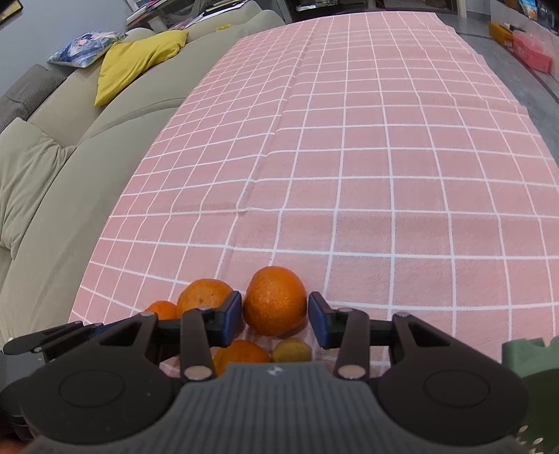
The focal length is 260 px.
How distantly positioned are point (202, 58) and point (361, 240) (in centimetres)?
78.8

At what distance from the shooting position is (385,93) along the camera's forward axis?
0.274m

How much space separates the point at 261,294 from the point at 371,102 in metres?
0.262

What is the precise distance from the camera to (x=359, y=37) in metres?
0.402

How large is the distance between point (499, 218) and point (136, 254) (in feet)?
1.192

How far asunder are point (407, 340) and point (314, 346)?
9.8 cm

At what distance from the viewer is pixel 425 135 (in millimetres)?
221

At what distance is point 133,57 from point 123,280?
108.9cm

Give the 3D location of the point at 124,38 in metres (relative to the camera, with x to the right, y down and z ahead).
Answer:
(-0.788, -1.019, 0.894)

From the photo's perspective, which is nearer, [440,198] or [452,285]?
[452,285]

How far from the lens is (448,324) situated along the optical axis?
0.449 feet

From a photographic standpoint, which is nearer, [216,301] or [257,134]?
[216,301]

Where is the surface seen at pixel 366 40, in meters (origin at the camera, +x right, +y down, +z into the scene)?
(0.176, -0.381, 0.384)

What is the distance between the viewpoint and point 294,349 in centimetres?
14.6

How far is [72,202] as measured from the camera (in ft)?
1.438

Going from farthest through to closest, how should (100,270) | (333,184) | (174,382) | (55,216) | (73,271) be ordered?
(55,216), (73,271), (100,270), (333,184), (174,382)

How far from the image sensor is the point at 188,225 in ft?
0.863

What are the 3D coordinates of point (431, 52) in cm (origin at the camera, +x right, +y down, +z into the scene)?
(26.6, -31.2, 30.5)

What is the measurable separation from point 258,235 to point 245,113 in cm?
21.4

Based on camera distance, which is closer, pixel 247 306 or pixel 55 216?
pixel 247 306

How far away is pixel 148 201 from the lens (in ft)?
1.039

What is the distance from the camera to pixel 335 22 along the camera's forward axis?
1.639 feet

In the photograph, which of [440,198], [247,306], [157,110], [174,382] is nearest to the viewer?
[174,382]
